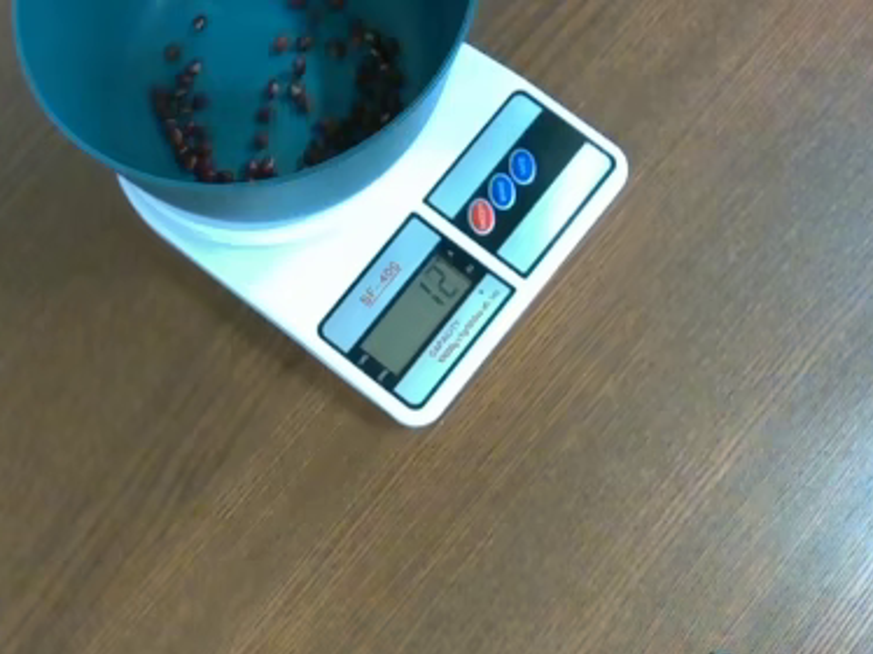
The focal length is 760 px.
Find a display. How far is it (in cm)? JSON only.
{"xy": [428, 300], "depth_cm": 32.1}
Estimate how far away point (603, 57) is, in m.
0.35
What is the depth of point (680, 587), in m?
0.30
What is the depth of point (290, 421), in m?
0.34
